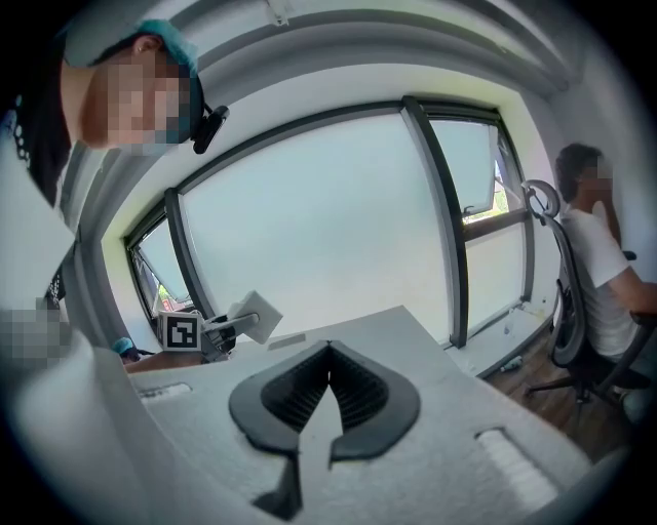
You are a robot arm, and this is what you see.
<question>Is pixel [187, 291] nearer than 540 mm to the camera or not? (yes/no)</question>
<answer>no</answer>
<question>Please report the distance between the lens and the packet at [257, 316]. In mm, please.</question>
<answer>about 310 mm</answer>
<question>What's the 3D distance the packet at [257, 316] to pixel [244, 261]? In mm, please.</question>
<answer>about 695 mm</answer>
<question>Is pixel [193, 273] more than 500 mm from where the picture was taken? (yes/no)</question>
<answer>yes</answer>
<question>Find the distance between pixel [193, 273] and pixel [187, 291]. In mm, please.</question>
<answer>about 497 mm</answer>
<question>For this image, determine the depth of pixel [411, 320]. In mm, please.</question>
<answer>about 457 mm</answer>
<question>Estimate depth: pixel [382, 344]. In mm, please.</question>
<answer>about 397 mm</answer>
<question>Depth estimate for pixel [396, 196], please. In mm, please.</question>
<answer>about 799 mm</answer>
